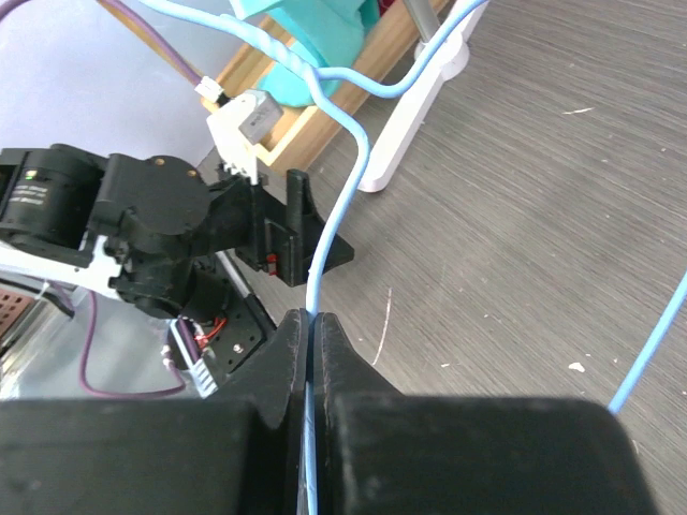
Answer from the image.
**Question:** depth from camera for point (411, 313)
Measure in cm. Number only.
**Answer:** 46.1

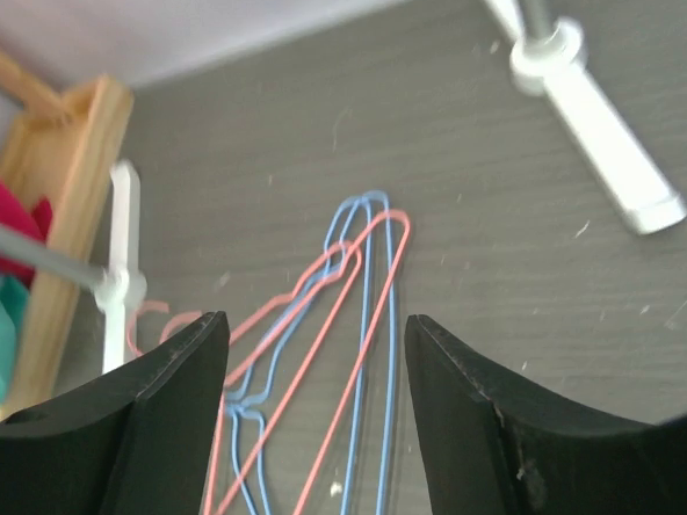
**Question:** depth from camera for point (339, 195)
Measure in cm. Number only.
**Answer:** 49.8

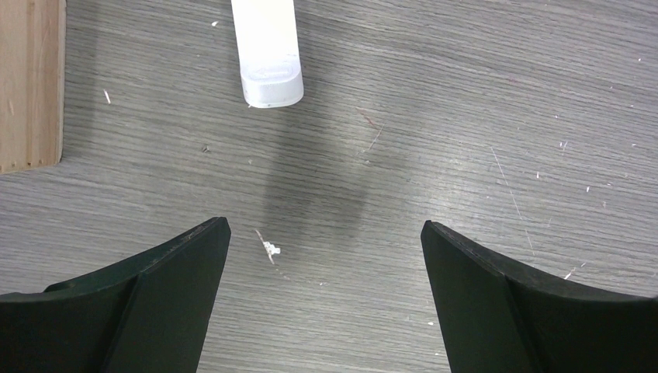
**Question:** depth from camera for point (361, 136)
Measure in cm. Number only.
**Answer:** 19.0

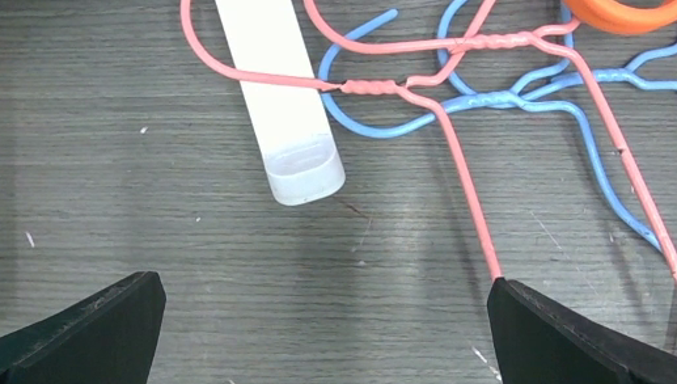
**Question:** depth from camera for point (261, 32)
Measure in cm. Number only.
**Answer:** 22.5

